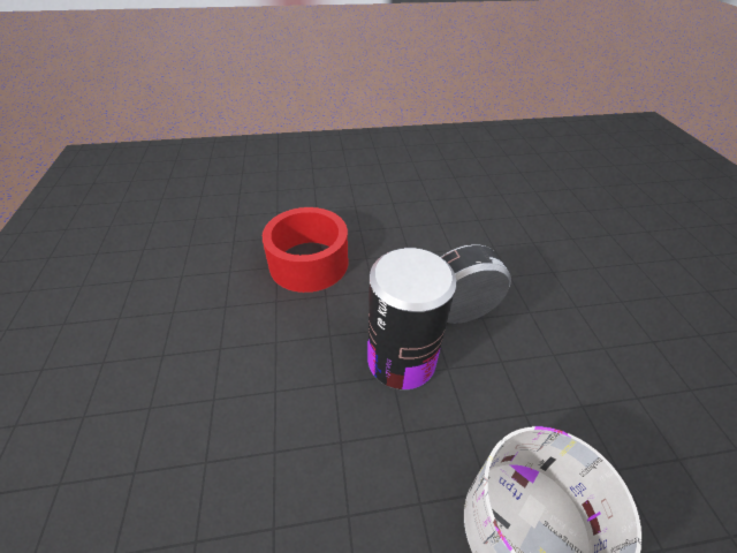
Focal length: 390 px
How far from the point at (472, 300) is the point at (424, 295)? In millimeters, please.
approximately 124 mm
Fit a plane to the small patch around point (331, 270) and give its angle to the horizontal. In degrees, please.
approximately 90°
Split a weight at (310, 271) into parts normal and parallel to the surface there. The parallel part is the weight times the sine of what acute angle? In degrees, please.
approximately 90°
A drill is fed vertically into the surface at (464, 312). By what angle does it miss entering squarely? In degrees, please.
approximately 90°
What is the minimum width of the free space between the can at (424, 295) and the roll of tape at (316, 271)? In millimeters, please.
approximately 91 mm
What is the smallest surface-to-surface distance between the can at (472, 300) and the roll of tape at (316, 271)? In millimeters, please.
approximately 97 mm
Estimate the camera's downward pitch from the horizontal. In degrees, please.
approximately 46°
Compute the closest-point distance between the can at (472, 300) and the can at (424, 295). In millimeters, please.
approximately 14 mm
